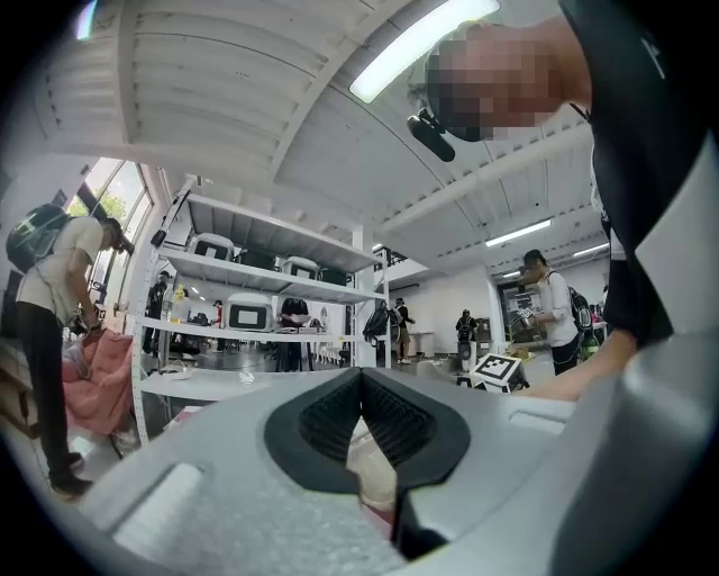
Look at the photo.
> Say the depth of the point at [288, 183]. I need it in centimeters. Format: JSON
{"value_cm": 222.7}
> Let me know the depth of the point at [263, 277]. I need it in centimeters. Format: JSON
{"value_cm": 126.8}
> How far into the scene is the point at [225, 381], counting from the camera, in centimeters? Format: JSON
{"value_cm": 105.9}
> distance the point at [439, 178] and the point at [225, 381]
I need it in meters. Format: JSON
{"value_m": 3.511}
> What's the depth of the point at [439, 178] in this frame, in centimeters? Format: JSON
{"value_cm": 216.6}
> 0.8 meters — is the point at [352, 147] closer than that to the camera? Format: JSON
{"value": false}
